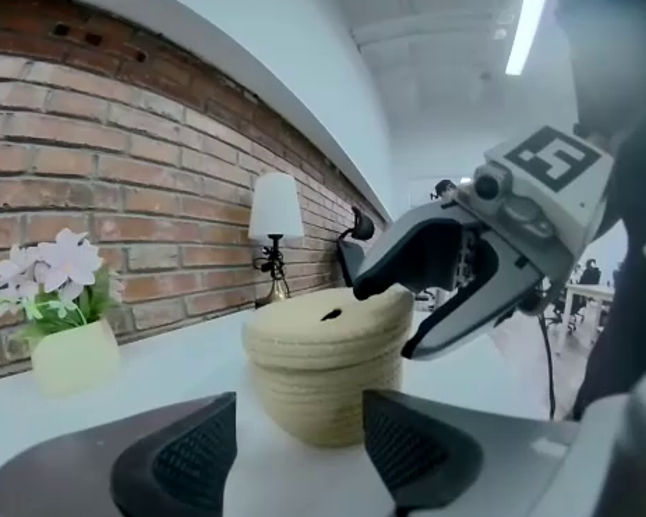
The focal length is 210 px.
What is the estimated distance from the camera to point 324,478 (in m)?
0.106

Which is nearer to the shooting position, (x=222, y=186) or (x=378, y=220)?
(x=222, y=186)

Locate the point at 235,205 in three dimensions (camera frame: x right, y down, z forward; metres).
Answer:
(-0.248, -0.158, 0.574)

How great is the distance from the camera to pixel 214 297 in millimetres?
498

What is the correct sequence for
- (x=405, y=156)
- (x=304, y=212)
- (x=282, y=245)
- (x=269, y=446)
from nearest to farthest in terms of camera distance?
(x=269, y=446) → (x=282, y=245) → (x=304, y=212) → (x=405, y=156)

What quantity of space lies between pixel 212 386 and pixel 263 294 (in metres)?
0.479

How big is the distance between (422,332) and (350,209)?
151.1 cm

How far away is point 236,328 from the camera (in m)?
0.428

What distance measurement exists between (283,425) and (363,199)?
6.366 ft

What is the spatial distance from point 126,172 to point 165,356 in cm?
36.2

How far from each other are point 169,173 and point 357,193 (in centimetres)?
152.6

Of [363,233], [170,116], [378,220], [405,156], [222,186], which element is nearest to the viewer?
[170,116]

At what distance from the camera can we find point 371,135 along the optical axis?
1.684m

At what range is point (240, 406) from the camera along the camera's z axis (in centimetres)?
18.1

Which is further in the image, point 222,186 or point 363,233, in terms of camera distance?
point 363,233

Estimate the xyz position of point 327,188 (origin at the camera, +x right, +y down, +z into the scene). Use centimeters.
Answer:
(2.7, -39.2, 118.0)

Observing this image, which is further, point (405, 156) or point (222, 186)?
point (405, 156)

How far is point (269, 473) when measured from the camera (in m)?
0.106

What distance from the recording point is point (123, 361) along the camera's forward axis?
217mm

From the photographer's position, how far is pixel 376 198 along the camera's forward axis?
6.046 feet

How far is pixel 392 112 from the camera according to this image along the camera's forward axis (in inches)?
108.20

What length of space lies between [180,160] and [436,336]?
22.31 inches

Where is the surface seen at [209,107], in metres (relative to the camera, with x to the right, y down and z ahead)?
(-0.291, -0.425, 0.477)
